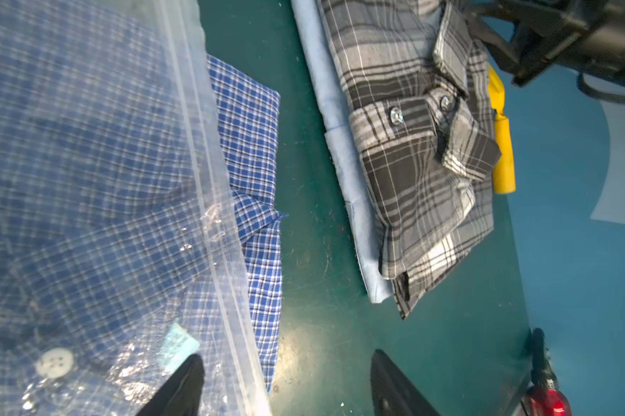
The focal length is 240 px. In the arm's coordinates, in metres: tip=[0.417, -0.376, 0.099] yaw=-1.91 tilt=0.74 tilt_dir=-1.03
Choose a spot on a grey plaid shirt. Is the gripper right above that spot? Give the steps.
Grey plaid shirt: at (409, 59)
Going straight down, the gripper lands at: (240, 300)
Error right in the picture ≈ 0.140 m
Error up in the picture ≈ 0.178 m
Picture right, in the arm's axes = (cos(yaw), sin(yaw)) = (cos(-1.91), sin(-1.91)) = (-0.333, -0.943)
Picture up, in the arm's axes = (-sin(yaw), cos(yaw)) = (0.943, -0.333)
Move = error right · picture right + error up · picture up = 0.140 · (-0.333, -0.943) + 0.178 · (0.943, -0.333) = (0.121, -0.191) m
Target = tip + move = (0.417, -0.376) + (0.121, -0.191) = (0.538, -0.567) m
Distance to move = √(0.121² + (-0.191)²) = 0.226 m
Lined up (within 0.02 m)? 0.226 ≥ 0.02, so no
